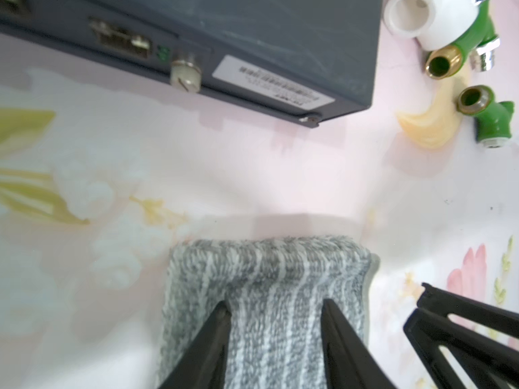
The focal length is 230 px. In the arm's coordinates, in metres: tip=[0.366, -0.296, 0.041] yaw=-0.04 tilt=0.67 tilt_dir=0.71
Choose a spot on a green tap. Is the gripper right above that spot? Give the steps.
Green tap: pixel (493, 113)
Going straight down, the gripper lands at: (262, 297)
Offset right in the picture ≈ 0.250 m
Offset up in the picture ≈ 0.110 m
Picture right, in the arm's axes = (cos(yaw), sin(yaw)) = (cos(-0.04), sin(-0.04)) = (0.999, -0.040)
Picture up, in the arm's axes = (-sin(yaw), cos(yaw)) = (0.040, 0.999)
Move = offset right × picture right + offset up × picture up = 0.250 × (0.999, -0.040) + 0.110 × (0.040, 0.999) = (0.254, 0.100) m
Goal = tip + move = (0.366, -0.296) + (0.254, 0.100) = (0.620, -0.196) m
Distance to move = √(0.254² + 0.100²) = 0.273 m
Lined up (within 0.02 m)? 0.273 ≥ 0.02, so no
